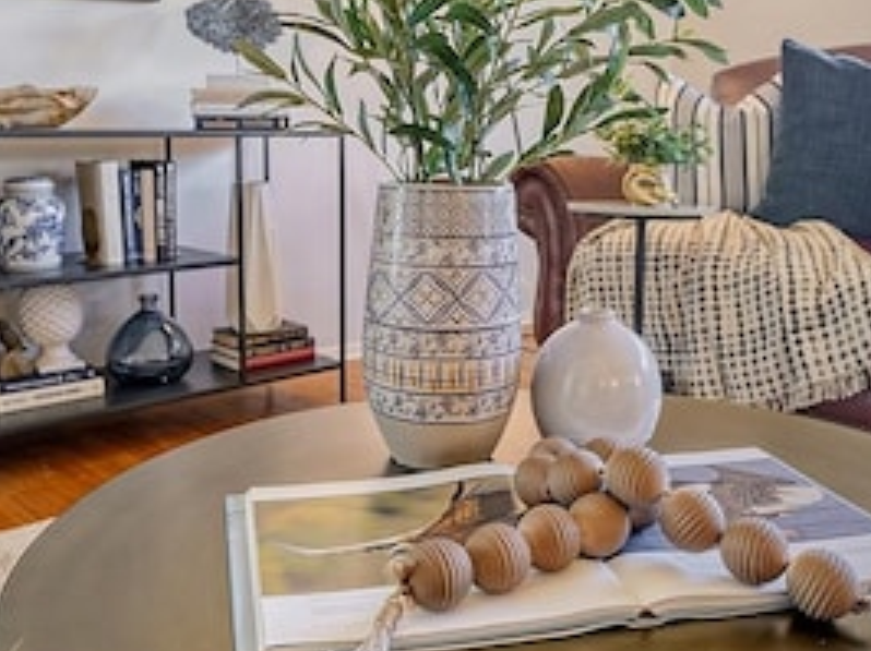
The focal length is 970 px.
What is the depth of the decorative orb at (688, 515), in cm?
73.5
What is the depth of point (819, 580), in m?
0.669
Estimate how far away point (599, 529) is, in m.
0.744
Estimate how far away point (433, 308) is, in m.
0.904
